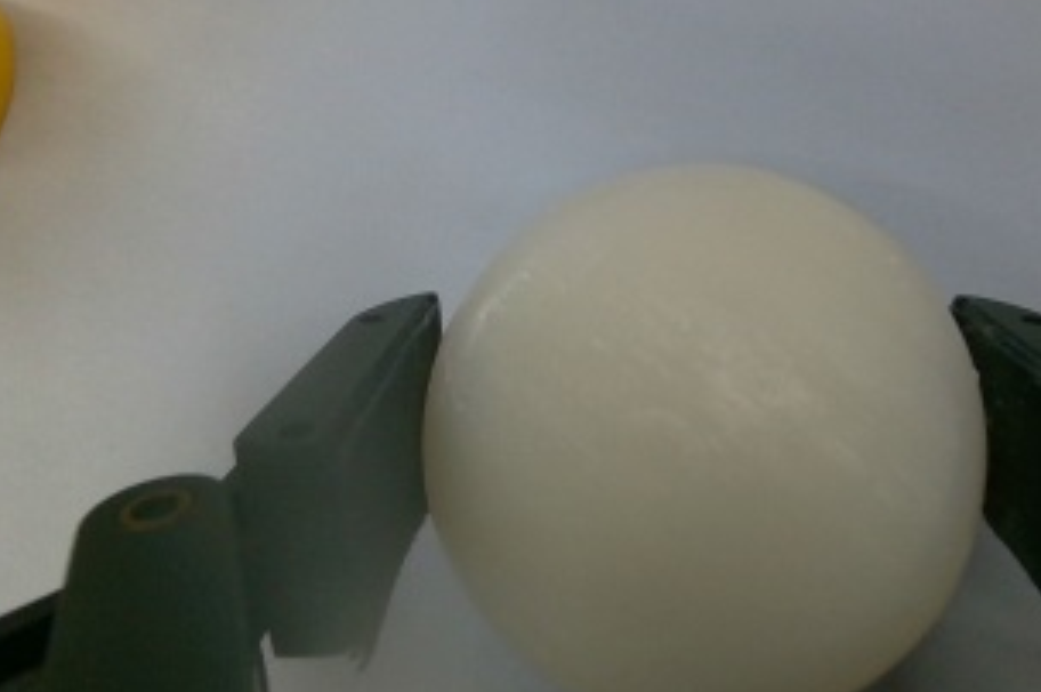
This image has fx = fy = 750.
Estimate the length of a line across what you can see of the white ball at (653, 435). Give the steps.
Actual size ≈ 6.1 cm
Opposite edges: (426, 435), (981, 435)
Size in pixels = 981 - 426 = 555 px
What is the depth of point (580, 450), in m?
0.075
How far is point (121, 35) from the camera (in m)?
0.161
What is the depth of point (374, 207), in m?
0.139
